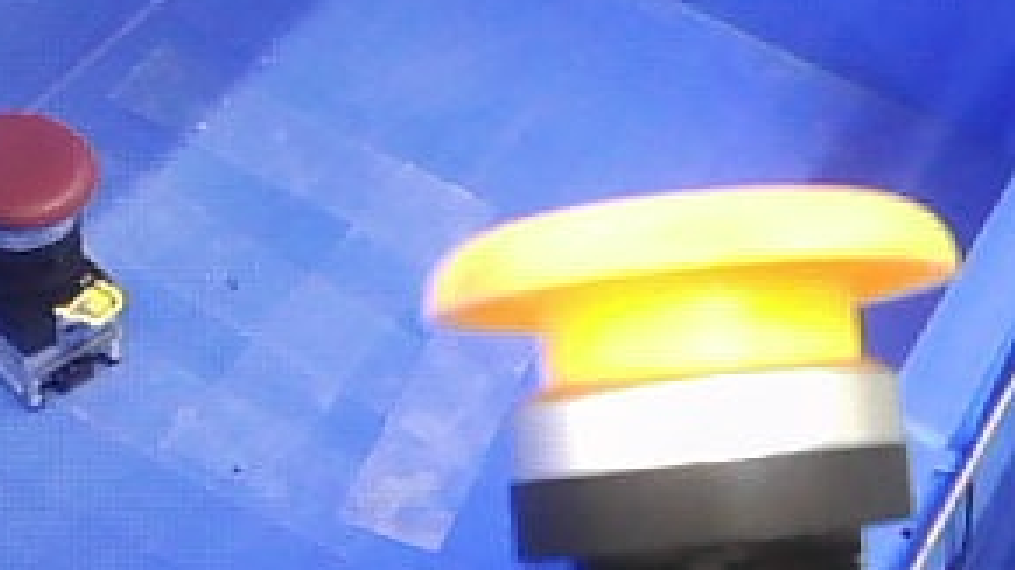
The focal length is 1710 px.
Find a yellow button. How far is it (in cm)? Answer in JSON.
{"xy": [687, 281], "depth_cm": 12.1}
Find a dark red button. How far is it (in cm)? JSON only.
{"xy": [5, 169], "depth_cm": 43.1}
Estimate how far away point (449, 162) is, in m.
0.565
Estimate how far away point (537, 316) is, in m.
0.124
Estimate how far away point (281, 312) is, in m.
0.518
